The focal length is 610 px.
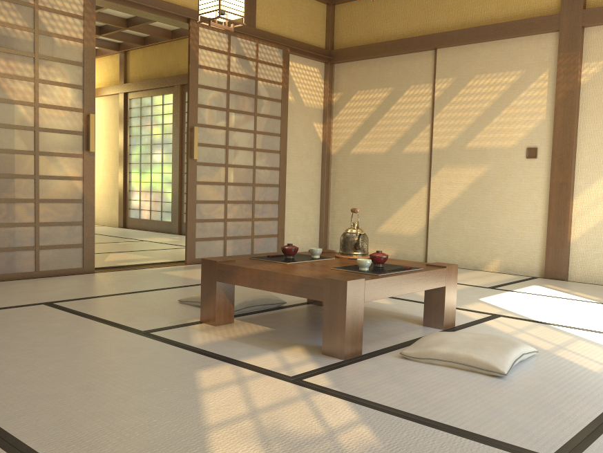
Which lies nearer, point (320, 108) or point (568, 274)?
point (568, 274)

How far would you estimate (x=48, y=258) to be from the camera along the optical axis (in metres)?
4.82

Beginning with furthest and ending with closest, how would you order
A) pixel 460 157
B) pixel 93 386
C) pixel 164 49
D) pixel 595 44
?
pixel 164 49 → pixel 460 157 → pixel 595 44 → pixel 93 386

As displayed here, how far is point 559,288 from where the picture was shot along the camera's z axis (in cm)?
492

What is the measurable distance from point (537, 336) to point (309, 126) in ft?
14.5

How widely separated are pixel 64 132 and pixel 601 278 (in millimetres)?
4642

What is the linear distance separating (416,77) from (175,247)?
133 inches

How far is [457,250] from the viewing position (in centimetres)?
621

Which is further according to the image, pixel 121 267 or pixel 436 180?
pixel 436 180

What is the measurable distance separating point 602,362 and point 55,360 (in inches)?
94.1

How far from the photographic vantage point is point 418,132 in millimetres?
6517

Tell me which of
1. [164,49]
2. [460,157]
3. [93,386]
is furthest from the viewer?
[164,49]

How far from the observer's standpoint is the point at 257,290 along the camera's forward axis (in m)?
3.93

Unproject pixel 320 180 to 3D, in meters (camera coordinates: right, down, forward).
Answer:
(0.22, -0.54, 7.31)

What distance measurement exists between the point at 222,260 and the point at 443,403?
1.51 meters

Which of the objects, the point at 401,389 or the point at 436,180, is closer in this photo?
the point at 401,389

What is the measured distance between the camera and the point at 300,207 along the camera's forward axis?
23.2 ft

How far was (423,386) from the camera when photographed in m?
2.33

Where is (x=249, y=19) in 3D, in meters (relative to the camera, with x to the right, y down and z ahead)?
(-0.52, -2.09, 6.26)

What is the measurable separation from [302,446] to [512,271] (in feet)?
14.9

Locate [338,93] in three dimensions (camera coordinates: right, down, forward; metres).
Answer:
(0.43, -1.56, 7.24)

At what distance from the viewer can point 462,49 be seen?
20.1 feet

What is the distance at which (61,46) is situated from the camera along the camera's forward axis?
479 cm
